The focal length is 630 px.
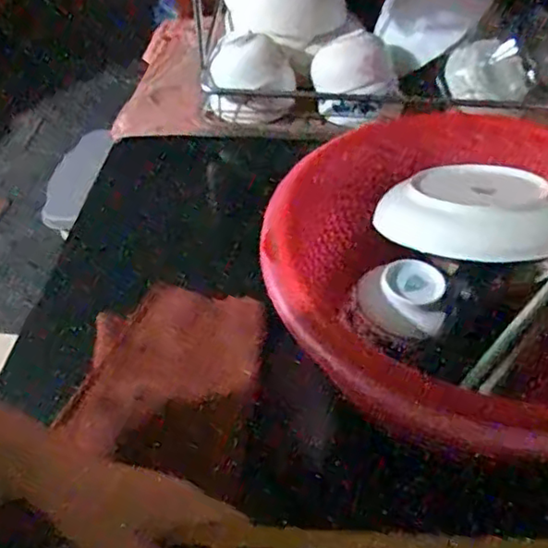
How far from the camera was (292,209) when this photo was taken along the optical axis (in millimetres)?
554

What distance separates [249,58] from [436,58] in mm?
254

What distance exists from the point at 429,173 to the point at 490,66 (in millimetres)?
277

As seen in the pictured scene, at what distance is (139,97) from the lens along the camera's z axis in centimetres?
92.3

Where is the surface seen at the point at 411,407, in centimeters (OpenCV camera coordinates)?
(11.4, 11.0, 52.5)

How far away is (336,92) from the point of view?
0.83m

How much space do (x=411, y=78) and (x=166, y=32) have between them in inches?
16.37

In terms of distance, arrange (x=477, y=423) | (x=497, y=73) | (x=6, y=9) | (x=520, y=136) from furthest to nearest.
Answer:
(x=6, y=9) > (x=497, y=73) > (x=520, y=136) > (x=477, y=423)

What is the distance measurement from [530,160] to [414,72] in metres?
0.31

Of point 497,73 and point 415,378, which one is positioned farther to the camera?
point 497,73

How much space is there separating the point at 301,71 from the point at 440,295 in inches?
18.71

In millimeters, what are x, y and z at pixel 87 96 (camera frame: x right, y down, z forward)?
(-319, -303, 1078)

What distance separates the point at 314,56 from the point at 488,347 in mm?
520

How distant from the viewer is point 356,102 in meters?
0.82

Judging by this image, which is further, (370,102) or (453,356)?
(370,102)

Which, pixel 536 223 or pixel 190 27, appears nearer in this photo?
pixel 536 223

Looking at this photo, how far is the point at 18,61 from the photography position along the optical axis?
3.430 ft

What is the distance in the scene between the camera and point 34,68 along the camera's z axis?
1051 millimetres

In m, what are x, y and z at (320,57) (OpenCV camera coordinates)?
(0.063, -0.293, 0.866)

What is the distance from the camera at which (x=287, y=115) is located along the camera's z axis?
2.786ft

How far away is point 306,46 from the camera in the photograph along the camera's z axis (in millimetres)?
904

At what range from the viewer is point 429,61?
87.1 centimetres

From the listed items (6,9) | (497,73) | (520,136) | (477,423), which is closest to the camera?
(477,423)
